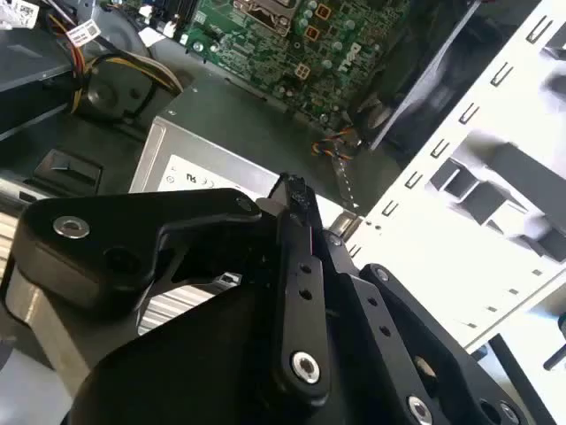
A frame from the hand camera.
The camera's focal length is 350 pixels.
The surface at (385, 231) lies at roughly 0.221 metres from the camera.
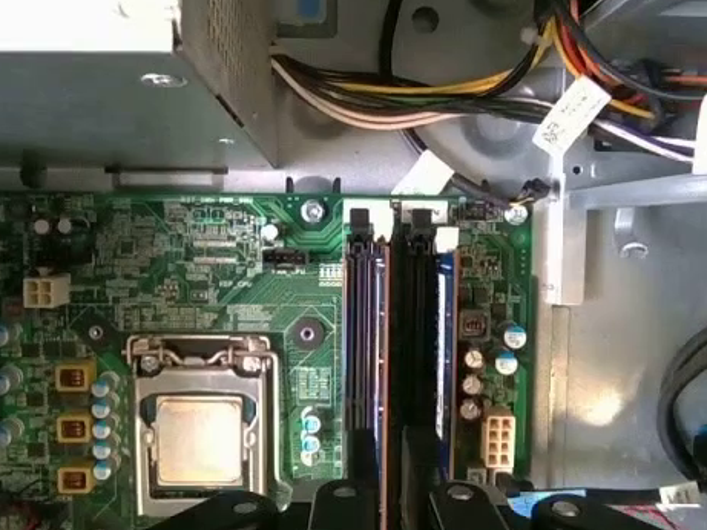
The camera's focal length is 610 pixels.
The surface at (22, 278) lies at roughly 0.211 metres from the camera.
